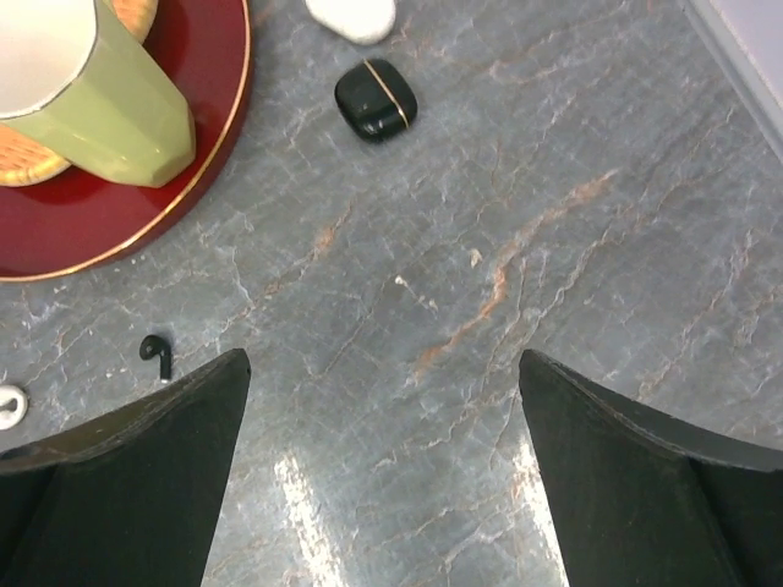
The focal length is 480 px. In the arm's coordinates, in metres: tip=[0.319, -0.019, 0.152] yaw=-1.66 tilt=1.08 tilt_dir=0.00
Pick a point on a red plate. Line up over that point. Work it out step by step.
Red plate: at (69, 223)
Spot straight below the gripper: (423, 377)
Gap right in the image ≈ -0.246 m
Gap up in the image ≈ 0.109 m
Image right, in the arm's axes = (cos(yaw), sin(yaw)) = (cos(-1.66), sin(-1.66)) = (-0.089, -0.996)
Image up, in the arm's axes = (-sin(yaw), cos(yaw)) = (0.996, -0.089)
Move = gap right × image right + gap up × image up = -0.246 × (-0.089, -0.996) + 0.109 × (0.996, -0.089) = (0.130, 0.235) m
Goal = tip + move = (0.319, -0.019) + (0.130, 0.235) = (0.449, 0.216) m
Length of the move = √(0.130² + 0.235²) = 0.269 m
Already lined up (within 0.02 m)? 0.269 ≥ 0.02, so no
